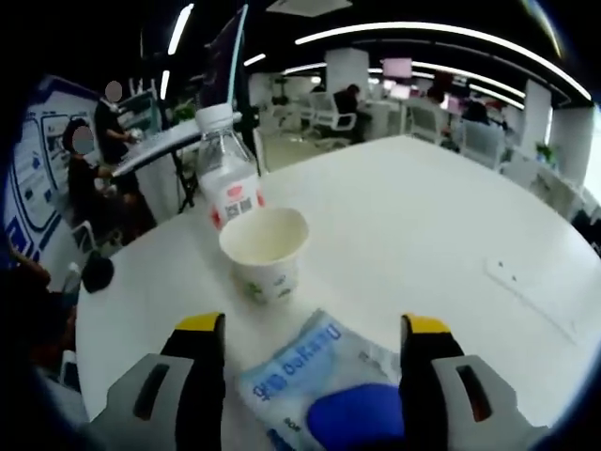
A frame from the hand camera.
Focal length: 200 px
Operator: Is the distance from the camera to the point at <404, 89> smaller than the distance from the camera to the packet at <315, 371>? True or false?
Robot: false
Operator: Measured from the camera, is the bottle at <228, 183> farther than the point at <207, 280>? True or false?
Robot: false
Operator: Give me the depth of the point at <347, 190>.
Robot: roughly 36.0 cm
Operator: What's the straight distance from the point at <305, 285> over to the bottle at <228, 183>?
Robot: roughly 12.9 cm
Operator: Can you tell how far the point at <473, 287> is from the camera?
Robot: roughly 17.6 cm
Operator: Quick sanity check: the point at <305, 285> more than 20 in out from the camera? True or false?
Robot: false
